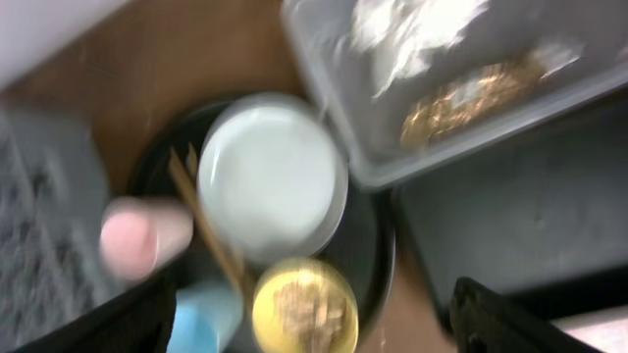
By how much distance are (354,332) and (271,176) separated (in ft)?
0.655

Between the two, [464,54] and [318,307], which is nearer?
[464,54]

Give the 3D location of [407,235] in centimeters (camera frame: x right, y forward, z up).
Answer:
(10.9, 35.8, -6.8)

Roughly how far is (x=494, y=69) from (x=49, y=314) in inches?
27.02

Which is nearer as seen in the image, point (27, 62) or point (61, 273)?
point (61, 273)

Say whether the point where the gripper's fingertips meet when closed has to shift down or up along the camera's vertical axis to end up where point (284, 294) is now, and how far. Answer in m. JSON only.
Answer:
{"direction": "down", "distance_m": 0.105}

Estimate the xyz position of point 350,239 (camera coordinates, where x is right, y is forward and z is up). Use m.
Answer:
(0.046, 0.374, -0.075)

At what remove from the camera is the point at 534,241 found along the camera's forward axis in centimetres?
32.8

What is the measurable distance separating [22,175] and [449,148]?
463 millimetres

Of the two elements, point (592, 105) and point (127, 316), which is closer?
point (127, 316)

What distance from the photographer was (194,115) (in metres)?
0.399

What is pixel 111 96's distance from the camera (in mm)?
451

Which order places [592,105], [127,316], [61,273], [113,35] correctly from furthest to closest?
[113,35]
[61,273]
[592,105]
[127,316]

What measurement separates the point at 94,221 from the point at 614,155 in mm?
602

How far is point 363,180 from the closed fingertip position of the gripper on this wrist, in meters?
0.180

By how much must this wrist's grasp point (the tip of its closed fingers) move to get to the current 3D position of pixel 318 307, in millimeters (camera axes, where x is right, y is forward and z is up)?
(8, 269, -116)

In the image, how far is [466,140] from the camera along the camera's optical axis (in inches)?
9.73

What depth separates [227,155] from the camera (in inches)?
15.78

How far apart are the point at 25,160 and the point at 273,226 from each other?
12.05 inches

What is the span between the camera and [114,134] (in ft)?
1.492

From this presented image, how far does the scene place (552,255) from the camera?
32.4 cm

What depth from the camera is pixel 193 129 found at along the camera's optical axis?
0.415m

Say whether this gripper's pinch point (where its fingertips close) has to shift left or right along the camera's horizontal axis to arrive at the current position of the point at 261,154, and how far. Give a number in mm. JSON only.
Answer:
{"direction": "left", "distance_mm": 61}

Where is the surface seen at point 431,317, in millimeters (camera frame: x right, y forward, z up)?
(137, 360, -161)

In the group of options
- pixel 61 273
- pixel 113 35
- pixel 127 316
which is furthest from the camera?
pixel 113 35

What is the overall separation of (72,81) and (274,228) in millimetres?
376

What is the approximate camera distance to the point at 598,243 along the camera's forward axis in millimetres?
313
